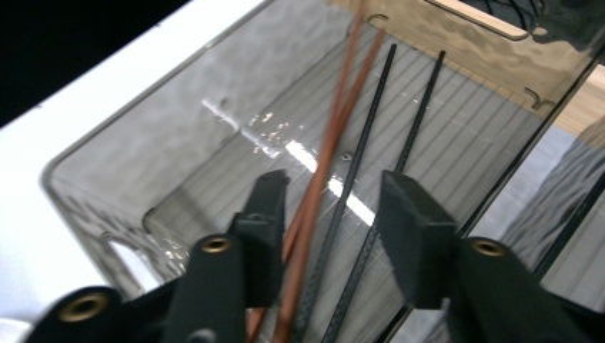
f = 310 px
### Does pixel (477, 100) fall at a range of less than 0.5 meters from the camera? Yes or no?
yes

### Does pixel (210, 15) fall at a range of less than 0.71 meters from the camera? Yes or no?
yes

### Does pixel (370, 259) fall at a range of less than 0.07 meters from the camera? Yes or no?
no

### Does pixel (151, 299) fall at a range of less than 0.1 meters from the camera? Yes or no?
yes

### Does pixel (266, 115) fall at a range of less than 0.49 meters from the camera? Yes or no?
yes

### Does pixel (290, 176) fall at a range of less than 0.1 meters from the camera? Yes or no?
no

